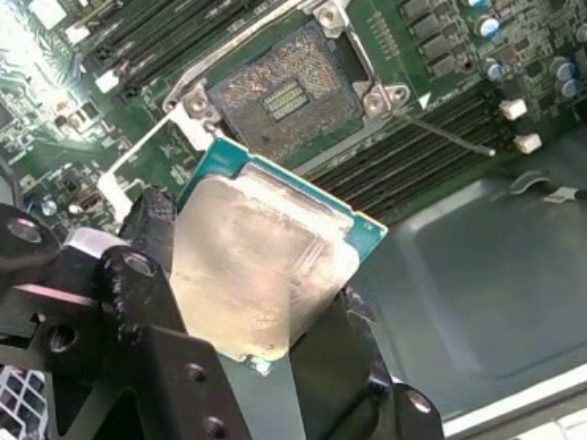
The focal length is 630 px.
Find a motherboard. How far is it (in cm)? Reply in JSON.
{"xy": [391, 67], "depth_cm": 29.2}
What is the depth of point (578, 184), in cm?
28.2
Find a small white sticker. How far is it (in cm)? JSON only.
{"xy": [46, 8], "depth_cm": 28.1}
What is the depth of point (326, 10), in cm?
27.3
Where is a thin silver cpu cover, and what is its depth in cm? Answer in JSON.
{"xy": [268, 246], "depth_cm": 14.1}
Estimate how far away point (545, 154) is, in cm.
30.8
